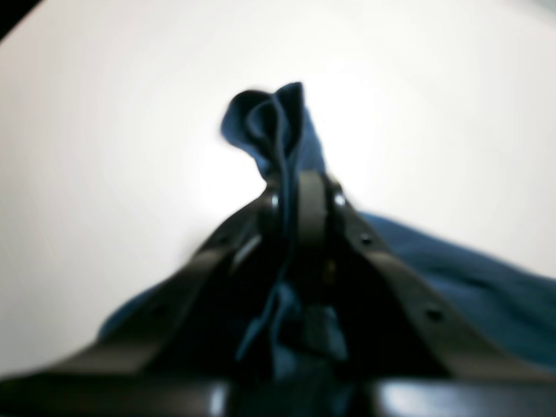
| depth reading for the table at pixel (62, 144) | 0.26 m |
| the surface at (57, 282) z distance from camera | 0.22 m |
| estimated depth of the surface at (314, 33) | 0.36 m |
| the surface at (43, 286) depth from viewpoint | 0.22 m |
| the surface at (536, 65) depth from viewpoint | 0.39 m |
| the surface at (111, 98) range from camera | 0.29 m |
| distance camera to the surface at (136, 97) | 0.29 m |
